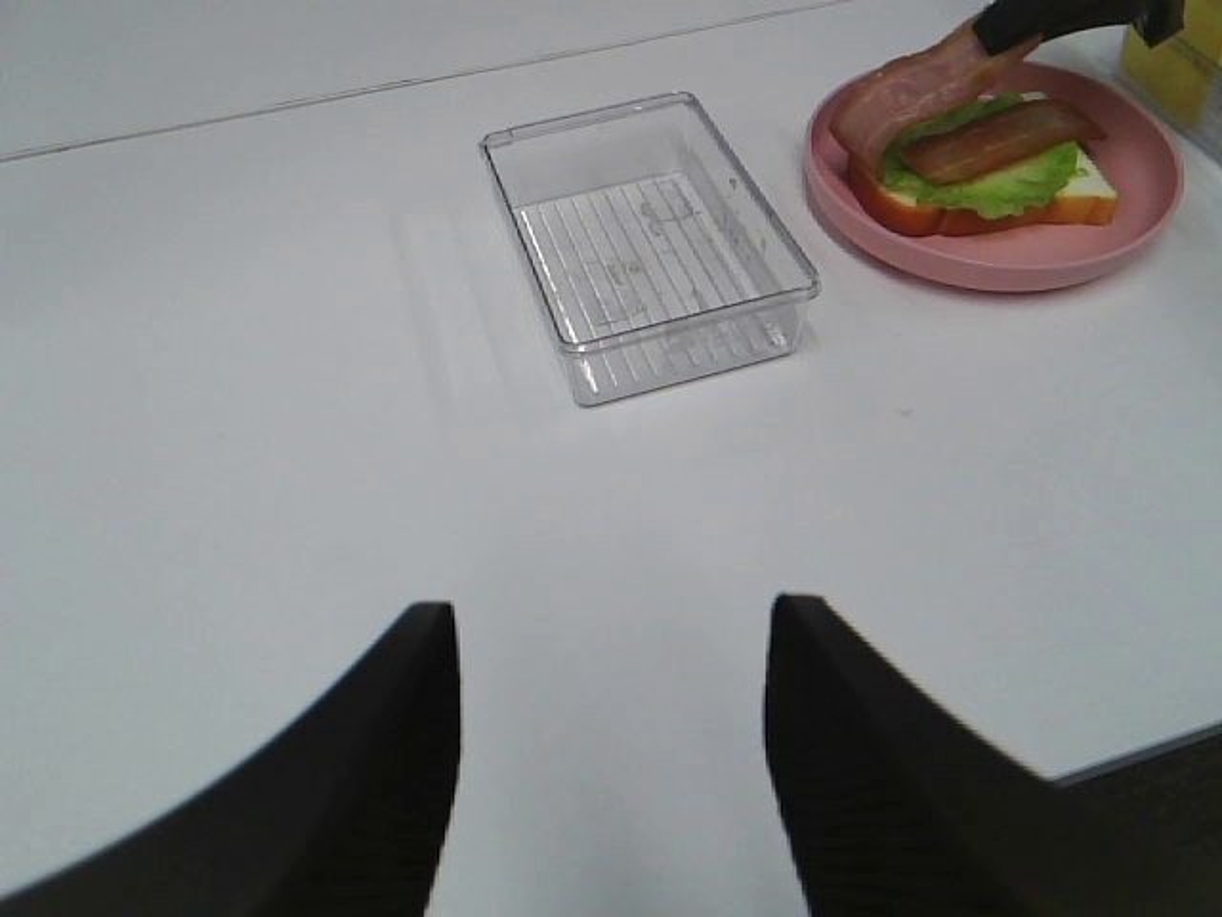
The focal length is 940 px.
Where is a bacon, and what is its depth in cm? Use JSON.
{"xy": [961, 153], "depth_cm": 54.4}
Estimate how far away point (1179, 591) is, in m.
0.40
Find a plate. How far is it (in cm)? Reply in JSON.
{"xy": [1024, 258], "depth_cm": 52.6}
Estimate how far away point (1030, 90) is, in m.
0.61
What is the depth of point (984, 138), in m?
0.55
